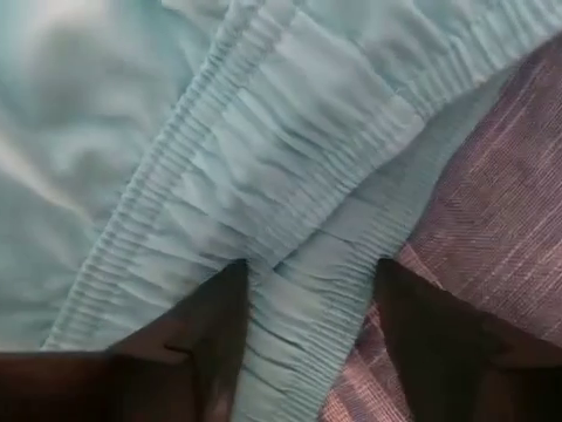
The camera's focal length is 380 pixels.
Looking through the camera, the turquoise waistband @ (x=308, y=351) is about 10.6 centimeters away.
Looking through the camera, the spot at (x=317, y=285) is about 10.4 centimeters away.
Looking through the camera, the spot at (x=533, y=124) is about 9.0 centimeters away.
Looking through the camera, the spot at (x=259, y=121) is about 9.4 centimeters away.
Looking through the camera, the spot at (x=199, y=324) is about 6.8 centimeters away.
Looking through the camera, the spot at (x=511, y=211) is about 9.3 centimeters away.
